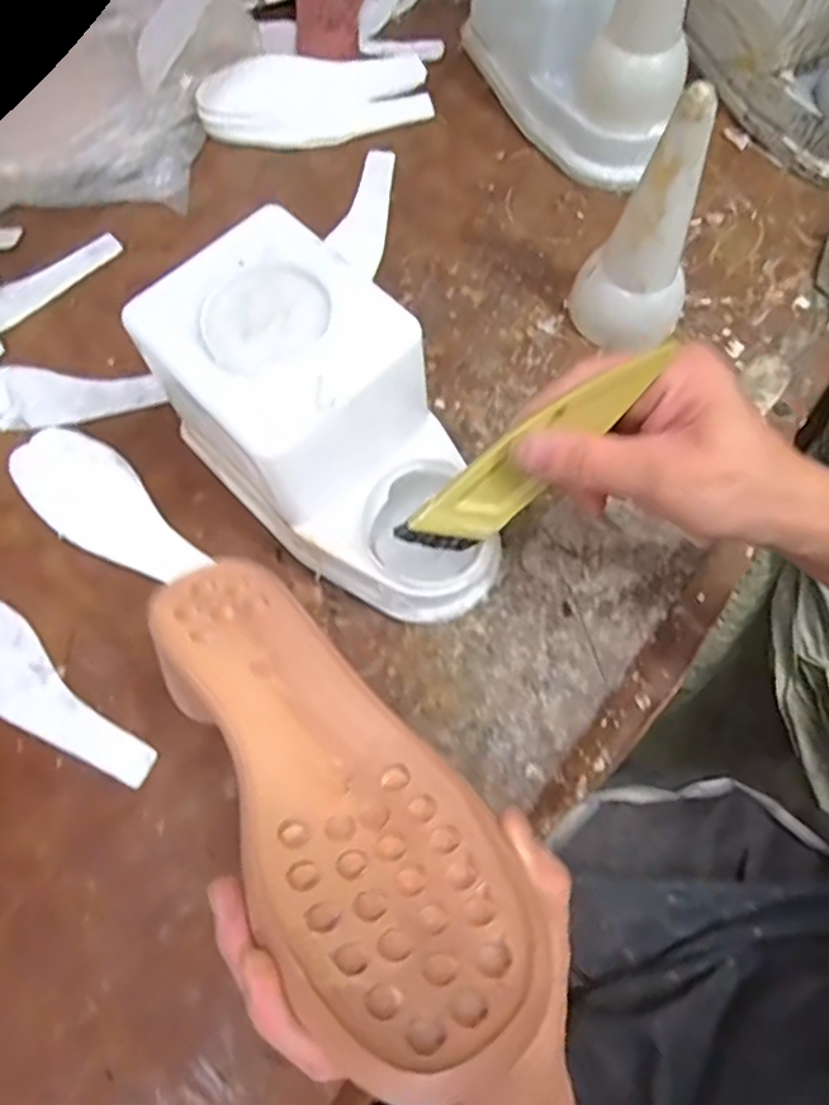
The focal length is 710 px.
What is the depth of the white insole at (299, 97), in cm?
51.8
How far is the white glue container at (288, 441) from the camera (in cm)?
36.8
